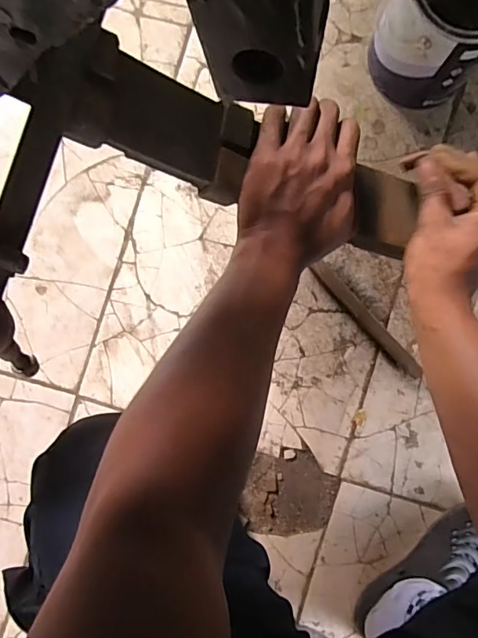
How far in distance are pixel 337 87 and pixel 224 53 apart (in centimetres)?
55.9

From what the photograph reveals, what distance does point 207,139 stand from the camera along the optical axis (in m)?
0.39

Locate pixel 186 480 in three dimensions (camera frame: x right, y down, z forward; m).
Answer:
(-0.024, 0.075, 0.214)

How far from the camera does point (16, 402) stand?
26.64 inches

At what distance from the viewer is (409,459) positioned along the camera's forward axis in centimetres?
68.5

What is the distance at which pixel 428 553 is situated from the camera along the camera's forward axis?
609 mm

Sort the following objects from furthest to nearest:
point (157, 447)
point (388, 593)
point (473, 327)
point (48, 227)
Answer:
1. point (48, 227)
2. point (388, 593)
3. point (473, 327)
4. point (157, 447)

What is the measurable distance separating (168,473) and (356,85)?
690 millimetres

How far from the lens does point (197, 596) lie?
0.19m

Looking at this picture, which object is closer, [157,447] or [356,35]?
[157,447]

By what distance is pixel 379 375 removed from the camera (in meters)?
0.70

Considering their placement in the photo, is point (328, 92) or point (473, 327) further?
point (328, 92)

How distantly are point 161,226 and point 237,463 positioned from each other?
512 mm

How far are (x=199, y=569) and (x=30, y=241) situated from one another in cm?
59.5

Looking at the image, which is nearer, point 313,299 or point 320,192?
point 320,192

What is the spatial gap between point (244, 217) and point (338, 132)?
0.10m

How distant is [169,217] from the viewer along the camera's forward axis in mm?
713

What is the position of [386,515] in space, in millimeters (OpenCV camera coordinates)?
(218, 290, 671)

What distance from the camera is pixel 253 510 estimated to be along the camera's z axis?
0.68m

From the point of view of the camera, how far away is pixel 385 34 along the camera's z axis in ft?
2.20

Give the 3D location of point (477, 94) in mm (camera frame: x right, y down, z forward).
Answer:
(349, -323, 735)

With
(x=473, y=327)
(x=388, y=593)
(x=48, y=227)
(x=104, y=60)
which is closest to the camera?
(x=104, y=60)

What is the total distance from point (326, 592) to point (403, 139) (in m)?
0.67
